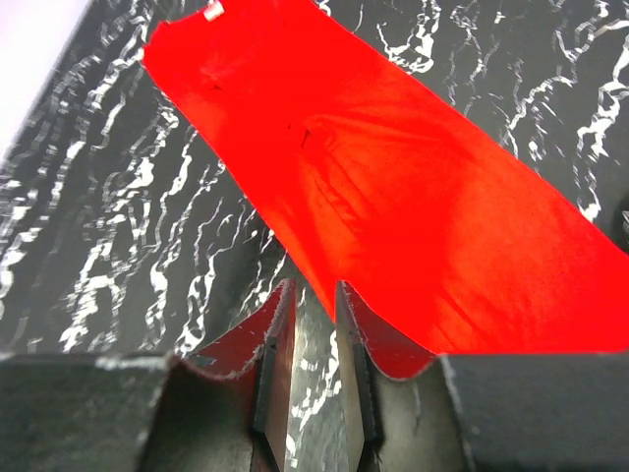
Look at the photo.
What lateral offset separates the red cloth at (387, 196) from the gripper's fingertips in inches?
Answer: 2.9 right
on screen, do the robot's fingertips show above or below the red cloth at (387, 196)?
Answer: below
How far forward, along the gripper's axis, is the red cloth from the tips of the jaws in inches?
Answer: 8.0
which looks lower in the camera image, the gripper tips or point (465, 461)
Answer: point (465, 461)
